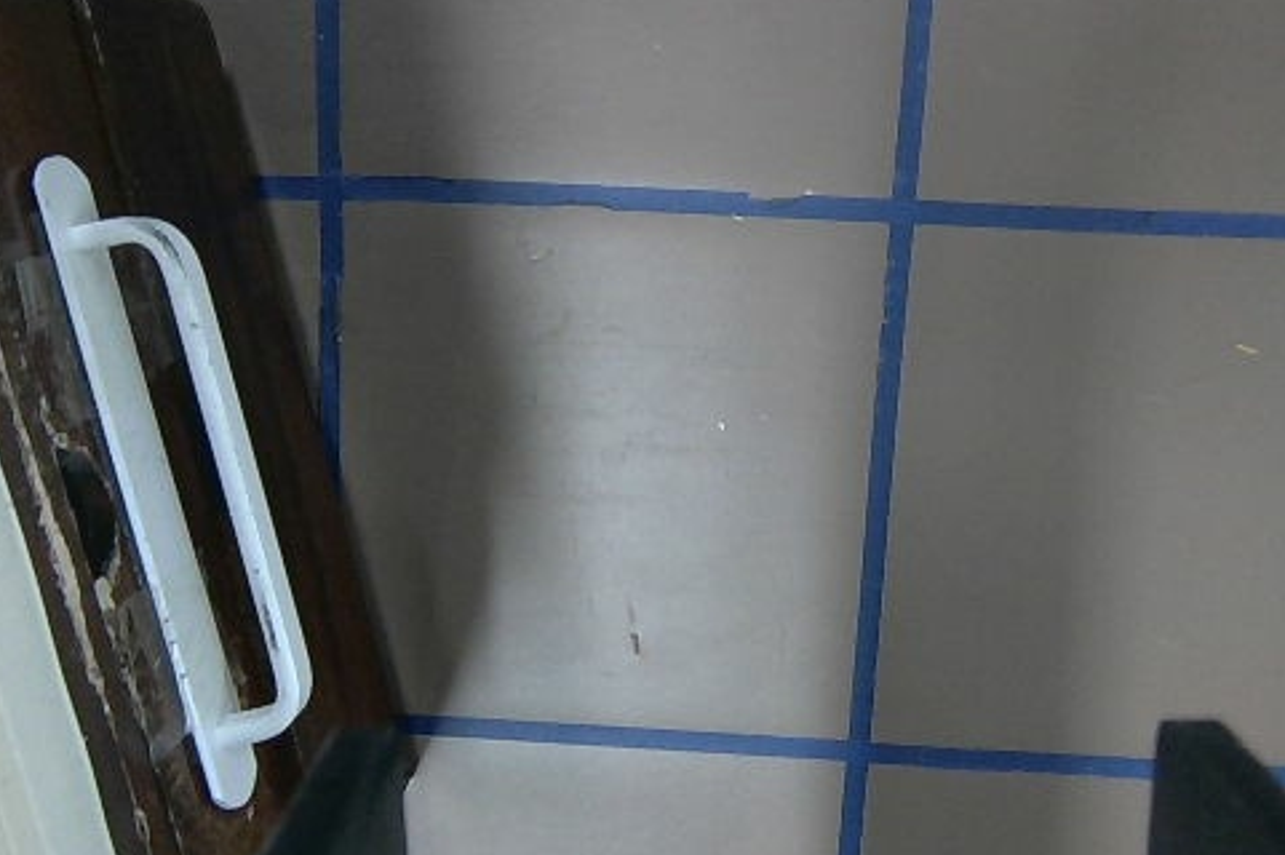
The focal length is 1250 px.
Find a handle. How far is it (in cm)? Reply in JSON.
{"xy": [223, 730], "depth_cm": 38.8}
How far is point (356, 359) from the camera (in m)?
0.527
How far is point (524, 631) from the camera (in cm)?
55.1
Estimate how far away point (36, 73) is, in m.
0.368
